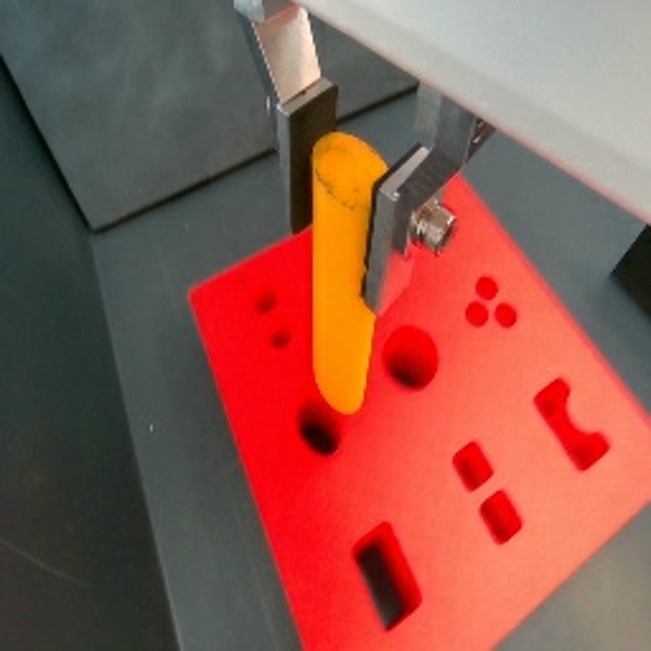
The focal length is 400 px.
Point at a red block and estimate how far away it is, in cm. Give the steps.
Location: (492, 451)
Endpoints: (253, 491), (606, 368)
Size in pixels = √((606 − 253)² + (491 − 368)²) = 374 px
Physical size ≈ 23.4 cm
Distance = focal length × physical size / size in pixels = 400 × 23.4 / 374 = 25.0 cm
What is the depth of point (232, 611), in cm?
24.5
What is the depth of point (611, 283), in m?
0.35
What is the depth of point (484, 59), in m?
0.07
